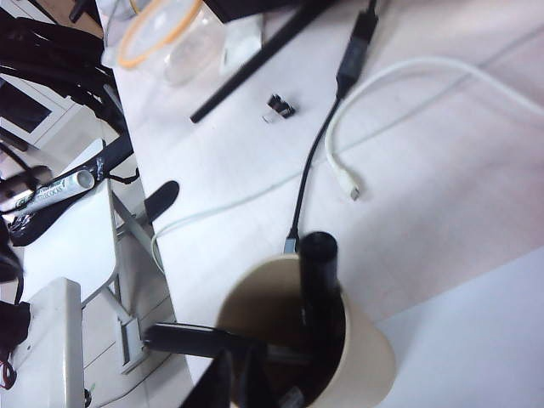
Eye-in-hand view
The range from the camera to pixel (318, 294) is 16 cm.
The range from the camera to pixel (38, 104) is 302 cm.
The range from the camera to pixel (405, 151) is 30 cm.
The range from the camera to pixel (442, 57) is 33 cm.
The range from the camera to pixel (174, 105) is 55 cm.
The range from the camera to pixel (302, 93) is 41 cm.
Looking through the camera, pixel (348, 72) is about 36 cm away.
